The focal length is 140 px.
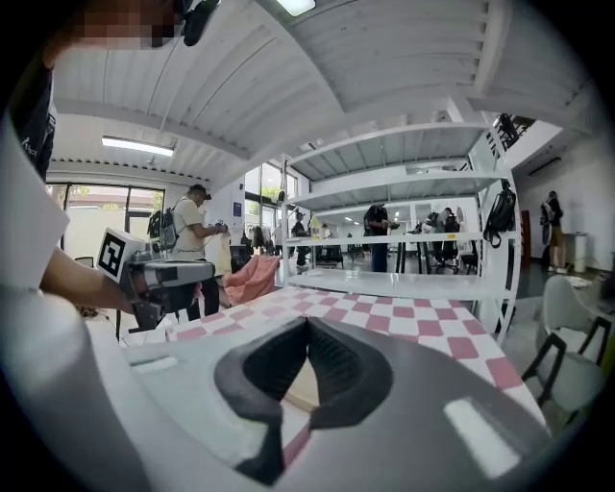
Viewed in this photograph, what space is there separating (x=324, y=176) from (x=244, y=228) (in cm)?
371.3

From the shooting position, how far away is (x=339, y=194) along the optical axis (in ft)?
4.287

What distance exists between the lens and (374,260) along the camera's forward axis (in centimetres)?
257.6

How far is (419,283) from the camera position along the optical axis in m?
1.048

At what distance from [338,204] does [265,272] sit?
133.2cm

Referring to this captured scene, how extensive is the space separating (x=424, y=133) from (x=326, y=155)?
934 mm

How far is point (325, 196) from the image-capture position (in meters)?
1.322

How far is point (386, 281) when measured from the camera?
1.222 meters

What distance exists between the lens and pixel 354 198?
4.836ft

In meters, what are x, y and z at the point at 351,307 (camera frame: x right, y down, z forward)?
(0.157, 0.233, 0.497)

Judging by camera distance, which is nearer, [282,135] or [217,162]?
[282,135]

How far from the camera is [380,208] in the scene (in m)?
2.469

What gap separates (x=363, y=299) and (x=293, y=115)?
2.614 m

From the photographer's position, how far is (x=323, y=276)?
1516mm

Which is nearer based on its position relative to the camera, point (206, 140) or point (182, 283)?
point (182, 283)

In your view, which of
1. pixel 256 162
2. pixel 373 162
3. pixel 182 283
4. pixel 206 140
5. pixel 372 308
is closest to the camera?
pixel 182 283

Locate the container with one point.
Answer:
(300, 384)

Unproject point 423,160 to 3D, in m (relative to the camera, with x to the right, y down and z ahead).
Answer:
(1.329, -0.972, 1.275)
